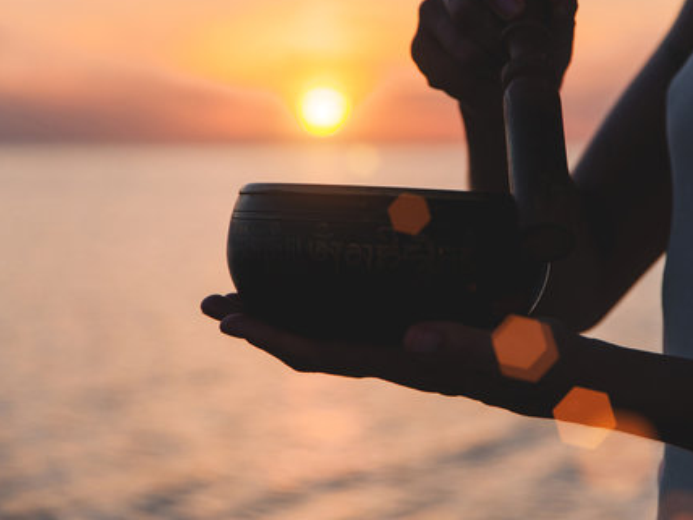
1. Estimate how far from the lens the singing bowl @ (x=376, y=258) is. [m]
0.635 m.
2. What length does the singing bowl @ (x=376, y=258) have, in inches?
6.0 in.
